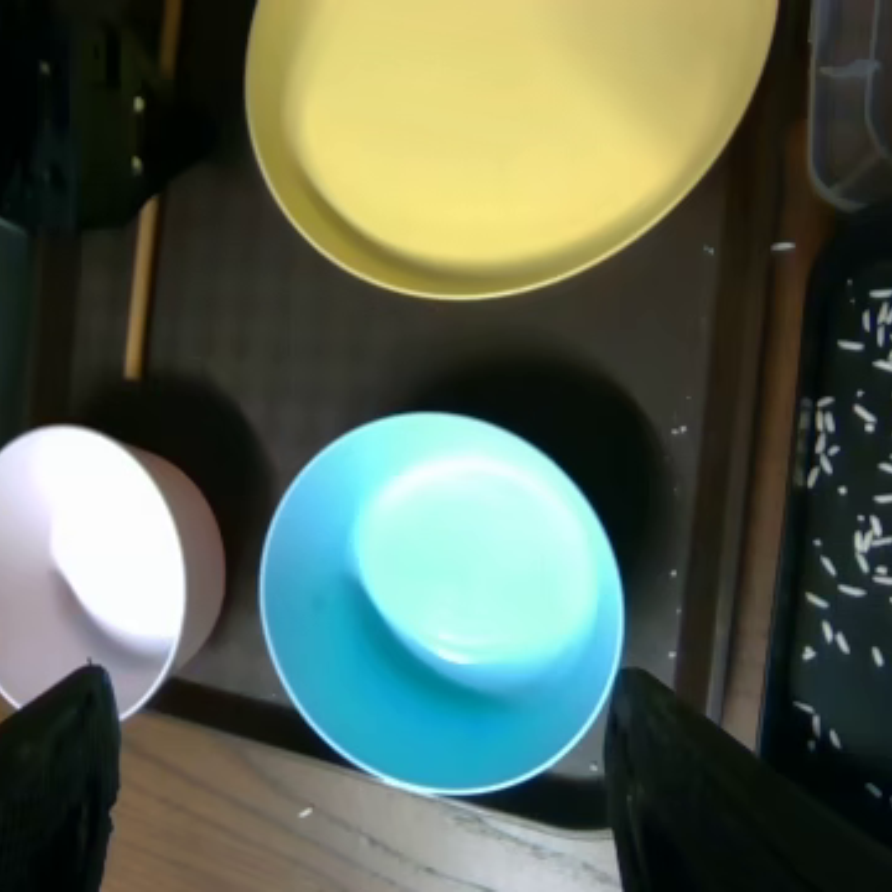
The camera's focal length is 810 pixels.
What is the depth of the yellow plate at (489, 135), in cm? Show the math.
Real size ≈ 16.5 cm
Opposite edges: (256, 149), (719, 149)
Apparent size = 719 − 256 = 463 px
Depth = focal length × real size / apparent size = 810 × 16.5 / 463 = 28.9 cm
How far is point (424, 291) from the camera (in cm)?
28.5
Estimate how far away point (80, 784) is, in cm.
8.3
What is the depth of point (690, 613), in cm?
26.2
